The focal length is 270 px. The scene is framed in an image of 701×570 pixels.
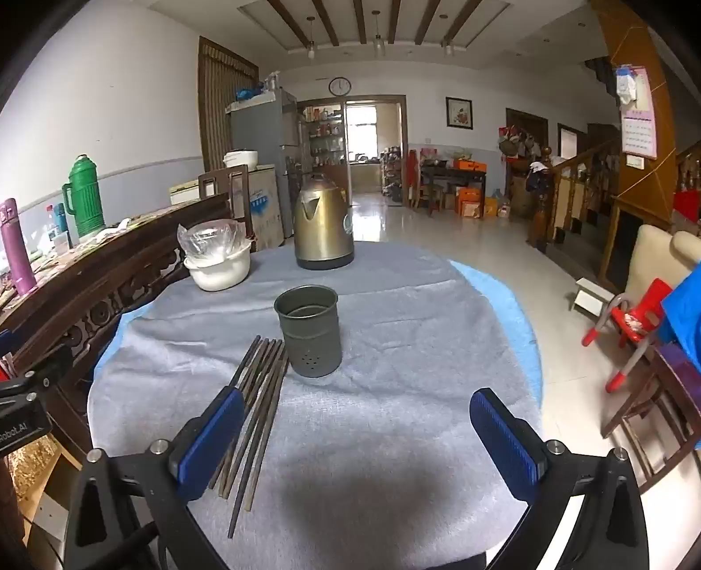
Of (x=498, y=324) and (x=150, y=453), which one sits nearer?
(x=150, y=453)

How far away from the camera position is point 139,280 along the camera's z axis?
579 mm

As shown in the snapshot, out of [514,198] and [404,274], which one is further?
[514,198]

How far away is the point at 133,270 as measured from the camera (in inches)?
21.70

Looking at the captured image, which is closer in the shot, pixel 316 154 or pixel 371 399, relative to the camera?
pixel 371 399

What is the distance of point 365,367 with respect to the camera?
0.36 metres

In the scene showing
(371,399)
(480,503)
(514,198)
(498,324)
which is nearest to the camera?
(480,503)

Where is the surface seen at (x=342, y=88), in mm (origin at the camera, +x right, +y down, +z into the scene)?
(-151, -3360, 3751)

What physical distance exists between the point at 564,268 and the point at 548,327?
1.26 meters

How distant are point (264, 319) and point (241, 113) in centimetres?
306.7

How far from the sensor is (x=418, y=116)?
3.88 m

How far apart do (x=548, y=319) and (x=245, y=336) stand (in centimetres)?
175.5

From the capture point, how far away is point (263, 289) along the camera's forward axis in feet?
1.97

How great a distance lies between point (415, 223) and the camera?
11.387 ft

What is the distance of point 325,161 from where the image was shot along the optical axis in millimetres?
4406

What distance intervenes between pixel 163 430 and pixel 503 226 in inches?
163.02

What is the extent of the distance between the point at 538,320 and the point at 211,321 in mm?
1735

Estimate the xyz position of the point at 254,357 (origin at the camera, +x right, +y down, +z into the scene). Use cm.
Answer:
(-15.0, 11.0, 39.3)

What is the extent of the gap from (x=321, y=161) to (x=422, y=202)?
6.173 feet

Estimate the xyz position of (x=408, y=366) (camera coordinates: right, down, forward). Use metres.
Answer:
(0.080, 0.112, 0.359)

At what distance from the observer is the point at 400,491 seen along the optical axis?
19.9cm

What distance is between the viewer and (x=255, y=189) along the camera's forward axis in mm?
2160

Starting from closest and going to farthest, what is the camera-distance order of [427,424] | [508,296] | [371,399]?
[427,424] < [371,399] < [508,296]
